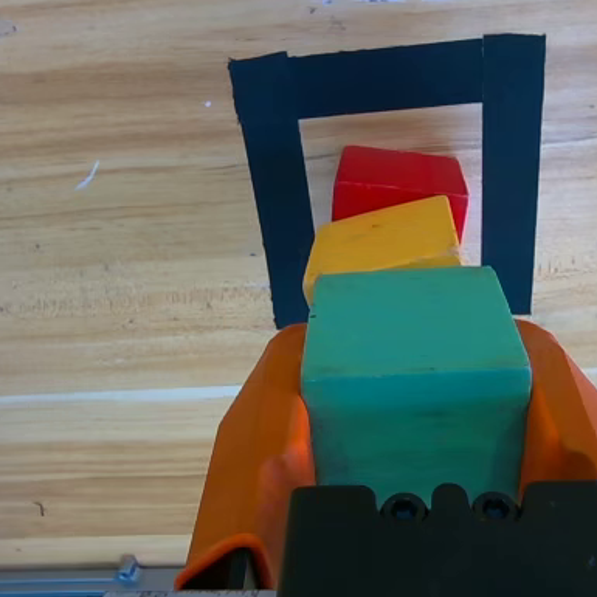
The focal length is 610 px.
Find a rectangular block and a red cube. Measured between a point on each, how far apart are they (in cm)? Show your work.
Rectangular block: at (414, 358), depth ~ 11.1 cm
Red cube: at (377, 177), depth ~ 18.3 cm
Difference in the image plane ~ 4.9 cm
Depth difference = 18.3 - 11.1 = 7.2 cm
Total distance = sqrt(difference in the image plane**2 + depth difference**2) = sqrt(4.9**2 + 7.2**2) = 8.7 cm
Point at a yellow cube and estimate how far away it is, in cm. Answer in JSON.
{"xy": [405, 236], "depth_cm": 15.7}
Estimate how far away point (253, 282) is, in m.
0.24
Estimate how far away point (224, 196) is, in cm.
22.2
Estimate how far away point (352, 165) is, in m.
0.19
